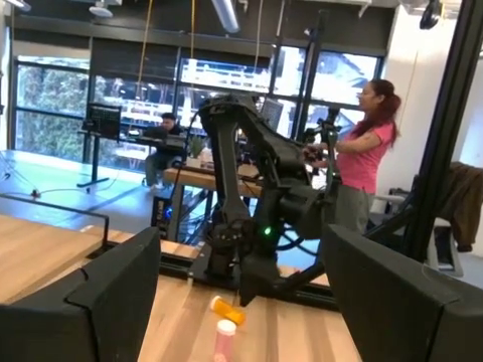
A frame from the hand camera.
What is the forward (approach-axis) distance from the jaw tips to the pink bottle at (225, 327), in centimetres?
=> 26.6 centimeters
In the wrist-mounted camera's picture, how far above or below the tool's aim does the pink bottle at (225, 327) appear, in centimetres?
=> 29.1 centimeters down
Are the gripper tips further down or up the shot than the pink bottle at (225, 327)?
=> up
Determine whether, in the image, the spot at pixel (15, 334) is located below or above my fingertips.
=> below
